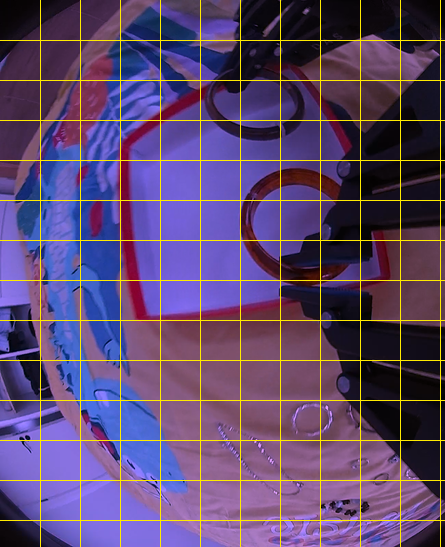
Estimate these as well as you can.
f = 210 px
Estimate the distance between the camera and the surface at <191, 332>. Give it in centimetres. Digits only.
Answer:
19.9
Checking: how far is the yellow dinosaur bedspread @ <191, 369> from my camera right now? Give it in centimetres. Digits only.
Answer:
20.2
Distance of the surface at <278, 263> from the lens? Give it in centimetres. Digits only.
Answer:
11.3
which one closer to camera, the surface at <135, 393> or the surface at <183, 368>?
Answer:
surface at <183, 368>
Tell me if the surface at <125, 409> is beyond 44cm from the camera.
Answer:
No
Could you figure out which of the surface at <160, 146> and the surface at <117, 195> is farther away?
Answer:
surface at <117, 195>
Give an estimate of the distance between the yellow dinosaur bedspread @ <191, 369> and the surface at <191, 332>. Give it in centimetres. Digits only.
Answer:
4.2
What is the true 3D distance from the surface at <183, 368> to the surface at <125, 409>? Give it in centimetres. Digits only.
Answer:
21.3
